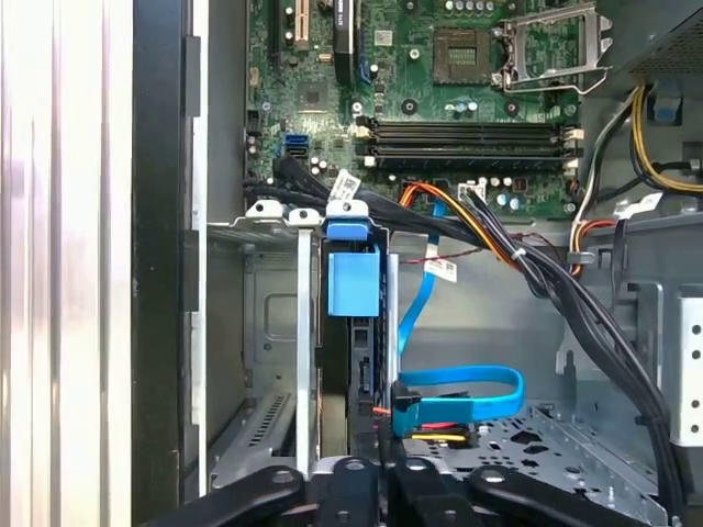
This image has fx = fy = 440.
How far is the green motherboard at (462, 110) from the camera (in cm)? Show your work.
Physical span ≈ 24.1 cm
Edge pixels: (248, 110), (578, 110)
Span in pixels = 578 - 248 = 330 px
Depth = focal length * physical span / span in pixels = 440 * 24.1 / 330 = 32.1 cm
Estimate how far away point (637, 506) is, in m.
0.20
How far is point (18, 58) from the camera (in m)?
0.34
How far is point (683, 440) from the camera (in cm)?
17.4
